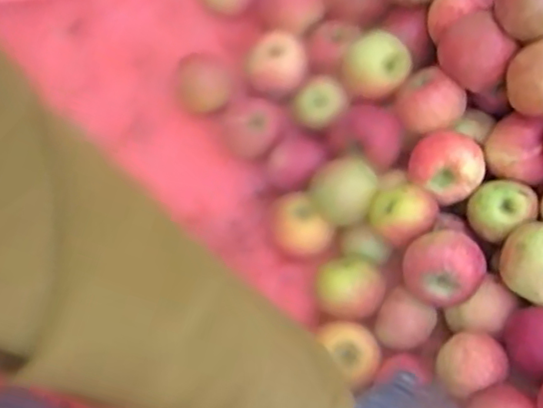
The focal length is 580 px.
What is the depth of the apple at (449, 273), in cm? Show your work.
Edges: (401, 268), (486, 268)
True size ≈ 8.3 cm
Size in pixels = 486 − 401 = 85 px
Depth = focal length × true size ÷ size in pixels = 580 × 8.3 ÷ 85 = 56.6 cm
